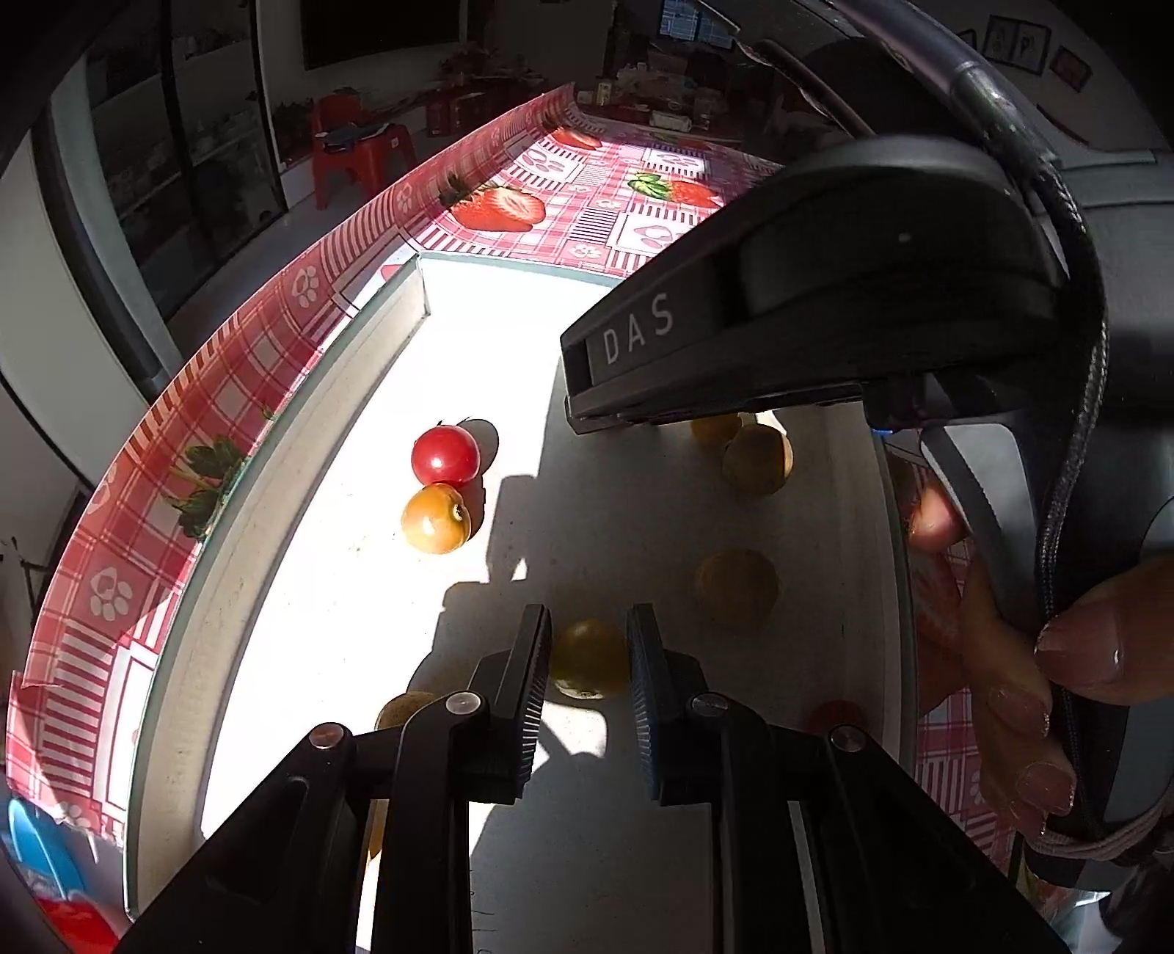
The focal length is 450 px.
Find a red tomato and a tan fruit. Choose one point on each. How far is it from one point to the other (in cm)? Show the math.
Red tomato: pixel (446, 455), depth ≈ 13.6 cm
Tan fruit: pixel (735, 584), depth ≈ 12.4 cm
Difference in the image plane ≈ 9.5 cm
Depth difference = 13.6 - 12.4 = 1.2 cm
Total distance = √(difference in the image plane² + depth difference²) = √(9.5² + 1.2²) = 9.6 cm
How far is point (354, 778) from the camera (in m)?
0.060
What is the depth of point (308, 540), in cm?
13.4
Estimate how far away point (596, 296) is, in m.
0.180
